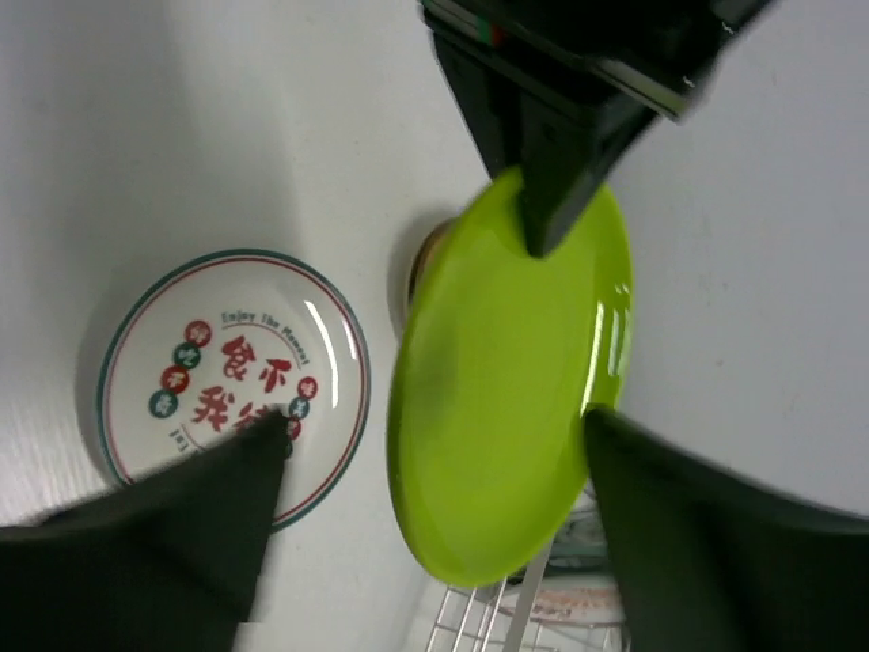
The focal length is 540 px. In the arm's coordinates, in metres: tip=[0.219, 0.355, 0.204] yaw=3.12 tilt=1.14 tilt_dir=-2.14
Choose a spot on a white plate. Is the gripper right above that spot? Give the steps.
White plate: at (242, 332)
Going straight down, the gripper lands at: (146, 385)
Offset right in the picture: about 0.056 m
Offset up in the picture: about 0.030 m
Picture right, in the arm's axes = (cos(yaw), sin(yaw)) = (cos(3.12), sin(3.12)) = (-1.000, 0.022)
Picture up, in the arm's axes = (-sin(yaw), cos(yaw)) = (-0.022, -1.000)
Move = offset right * picture right + offset up * picture up = 0.056 * (-1.000, 0.022) + 0.030 * (-0.022, -1.000) = (-0.057, -0.029) m
Goal = tip + move = (0.219, 0.355) + (-0.057, -0.029) = (0.162, 0.326) m
Length of the move = sqrt((-0.057)^2 + (-0.029)^2) = 0.064 m
Lined up (within 0.02 m)? 0.064 >= 0.02, so no
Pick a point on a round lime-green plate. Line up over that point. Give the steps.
Round lime-green plate: at (518, 340)
Going straight down, the gripper lands at: (146, 385)
Offset right in the picture: about 0.062 m
Offset up in the picture: about 0.021 m
Picture right, in the arm's axes = (cos(yaw), sin(yaw)) = (cos(3.12), sin(3.12)) = (-1.000, 0.022)
Picture up, in the arm's axes = (-sin(yaw), cos(yaw)) = (-0.022, -1.000)
Move = offset right * picture right + offset up * picture up = 0.062 * (-1.000, 0.022) + 0.021 * (-0.022, -1.000) = (-0.062, -0.020) m
Goal = tip + move = (0.219, 0.355) + (-0.062, -0.020) = (0.157, 0.335) m
Length of the move = sqrt((-0.062)^2 + (-0.020)^2) = 0.065 m
Already lined up (within 0.02 m)? 0.065 >= 0.02, so no
